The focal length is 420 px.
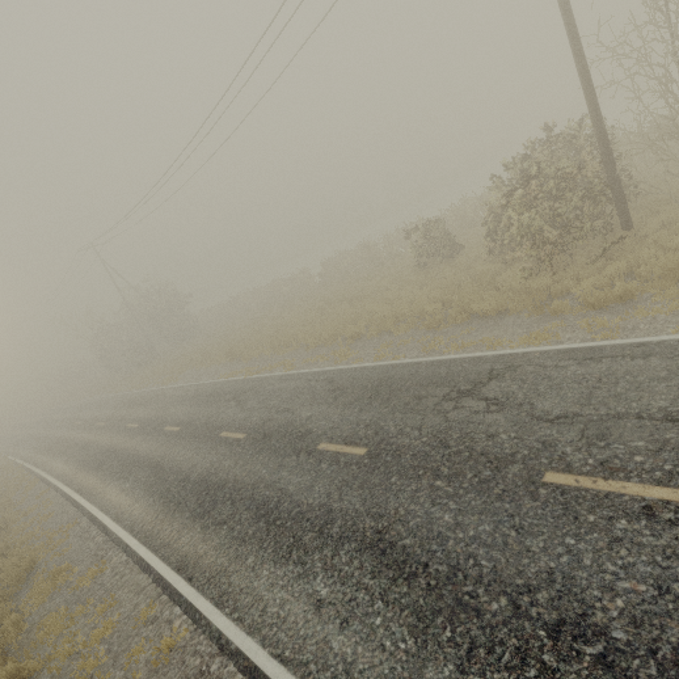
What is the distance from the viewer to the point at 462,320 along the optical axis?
41.0 feet

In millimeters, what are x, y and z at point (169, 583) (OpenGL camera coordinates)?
(-3167, -4560, -7832)

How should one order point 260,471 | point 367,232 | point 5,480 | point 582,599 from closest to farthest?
1. point 582,599
2. point 260,471
3. point 5,480
4. point 367,232

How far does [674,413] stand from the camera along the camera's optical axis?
18.3 feet

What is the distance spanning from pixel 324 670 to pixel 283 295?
31044mm

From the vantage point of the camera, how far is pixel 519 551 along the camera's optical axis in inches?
193

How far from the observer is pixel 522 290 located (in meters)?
11.9

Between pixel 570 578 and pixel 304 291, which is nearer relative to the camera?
pixel 570 578

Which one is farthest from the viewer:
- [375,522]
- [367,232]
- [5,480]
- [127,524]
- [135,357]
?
[367,232]

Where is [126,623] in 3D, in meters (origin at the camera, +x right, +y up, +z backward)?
(-3.88, -5.17, -7.65)

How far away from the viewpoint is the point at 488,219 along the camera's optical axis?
14974mm

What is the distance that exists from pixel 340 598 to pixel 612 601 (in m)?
3.19

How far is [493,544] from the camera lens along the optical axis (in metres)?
5.14

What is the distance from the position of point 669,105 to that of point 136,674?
16086 millimetres

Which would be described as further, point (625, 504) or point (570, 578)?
point (625, 504)

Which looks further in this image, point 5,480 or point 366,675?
point 5,480

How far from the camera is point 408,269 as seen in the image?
70.8 feet

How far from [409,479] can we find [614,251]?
343 inches

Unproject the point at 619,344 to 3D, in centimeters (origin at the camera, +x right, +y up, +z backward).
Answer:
(510, -9, -765)
